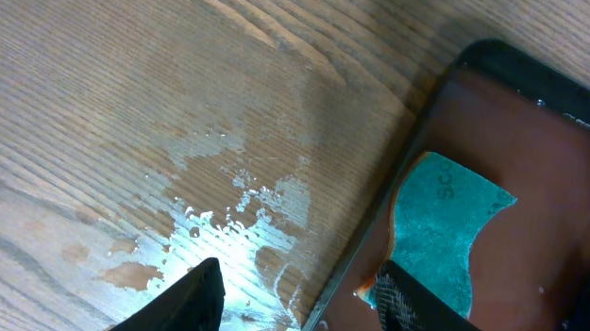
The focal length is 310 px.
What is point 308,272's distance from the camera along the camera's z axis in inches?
9.44

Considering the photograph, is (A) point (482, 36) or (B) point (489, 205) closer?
(B) point (489, 205)

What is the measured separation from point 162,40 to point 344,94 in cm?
14.5

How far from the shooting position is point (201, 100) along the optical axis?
9.32 inches

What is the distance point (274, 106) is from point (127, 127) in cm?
11.4

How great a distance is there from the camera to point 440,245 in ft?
0.680

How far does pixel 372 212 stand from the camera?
237 mm

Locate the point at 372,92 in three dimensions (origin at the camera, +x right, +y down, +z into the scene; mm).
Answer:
(60, -56, 236)

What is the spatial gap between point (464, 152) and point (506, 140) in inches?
1.35

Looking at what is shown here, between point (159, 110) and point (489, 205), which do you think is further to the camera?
point (159, 110)

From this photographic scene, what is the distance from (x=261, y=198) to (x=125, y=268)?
0.396 ft

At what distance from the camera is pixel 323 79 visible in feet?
0.774

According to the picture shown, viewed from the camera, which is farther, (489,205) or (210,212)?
(210,212)

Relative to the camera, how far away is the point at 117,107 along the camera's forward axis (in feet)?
0.778

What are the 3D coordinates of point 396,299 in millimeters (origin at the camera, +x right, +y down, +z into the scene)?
(28, 37, 84)

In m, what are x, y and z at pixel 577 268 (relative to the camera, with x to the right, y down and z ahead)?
(0.224, 0.082, 0.237)

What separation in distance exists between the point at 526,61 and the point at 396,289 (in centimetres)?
24.1

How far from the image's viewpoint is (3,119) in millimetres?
238

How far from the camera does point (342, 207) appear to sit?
23.8 centimetres

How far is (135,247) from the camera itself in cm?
24.0

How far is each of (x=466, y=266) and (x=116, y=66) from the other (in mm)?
300
